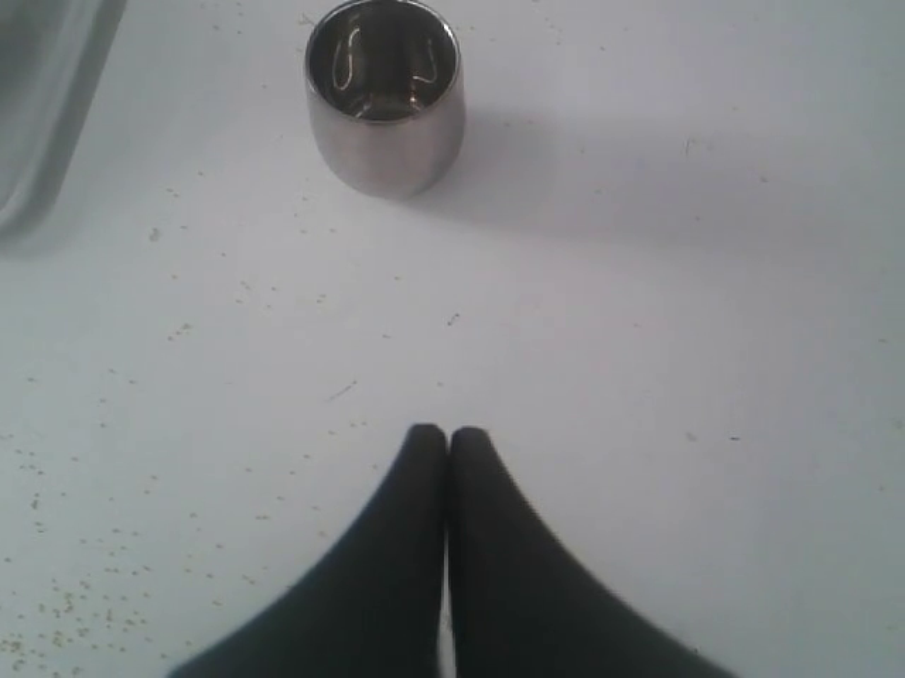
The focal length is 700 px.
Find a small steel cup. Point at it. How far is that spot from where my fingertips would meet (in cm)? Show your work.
Where the fingertips would meet: pixel (447, 495), depth ≈ 12.0 cm
Small steel cup: pixel (382, 57), depth ≈ 34.4 cm
Forward = object depth - fingertip depth = 34.4 - 12.0 = 22.4 cm
Right of the fingertips ≈ -3.3 cm
Down from the fingertips ≈ -15.7 cm
Total distance = √(forward² + right² + down²) = √(22.4² + (-3.3)² + (-15.7)²) = 27.6 cm
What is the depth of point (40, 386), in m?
0.33
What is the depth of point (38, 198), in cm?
36.7
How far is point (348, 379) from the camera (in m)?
0.34
